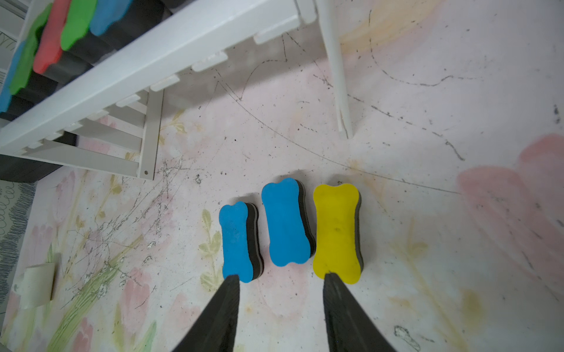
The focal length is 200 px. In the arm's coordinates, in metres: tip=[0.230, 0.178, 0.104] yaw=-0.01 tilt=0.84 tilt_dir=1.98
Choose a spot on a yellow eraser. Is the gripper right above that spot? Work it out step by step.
Yellow eraser: at (337, 258)
Going straight down, the gripper lands at: (317, 265)
Gap right in the image ~ 0.016 m
Gap up in the image ~ 0.005 m
Image right, in the arm's axes = (cos(yaw), sin(yaw)) = (cos(-0.01), sin(-0.01)) = (1.000, -0.010)
Image up, in the arm's axes = (-sin(yaw), cos(yaw)) = (0.010, 1.000)
Move = gap right * image right + gap up * image up = 0.016 * (1.000, -0.010) + 0.005 * (0.010, 1.000) = (0.016, 0.005) m
Target = tip + move = (0.230, 0.178) + (0.016, 0.005) = (0.246, 0.183) m
Distance to move = sqrt(0.016**2 + 0.005**2) = 0.017 m
Lined up (within 0.02 m)? 0.017 < 0.02, so yes
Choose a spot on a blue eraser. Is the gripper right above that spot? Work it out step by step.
Blue eraser: at (292, 242)
Going straight down, the gripper lands at: (317, 265)
Gap right in the image ~ -0.022 m
Gap up in the image ~ 0.016 m
Image right, in the arm's axes = (cos(yaw), sin(yaw)) = (cos(-0.01), sin(-0.01)) = (1.000, -0.010)
Image up, in the arm's axes = (-sin(yaw), cos(yaw)) = (0.010, 1.000)
Move = gap right * image right + gap up * image up = -0.022 * (1.000, -0.010) + 0.016 * (0.010, 1.000) = (-0.022, 0.016) m
Target = tip + move = (0.230, 0.178) + (-0.022, 0.016) = (0.208, 0.194) m
Distance to move = sqrt((-0.022)**2 + 0.016**2) = 0.027 m
Lined up (within 0.02 m)? 0.027 >= 0.02, so no
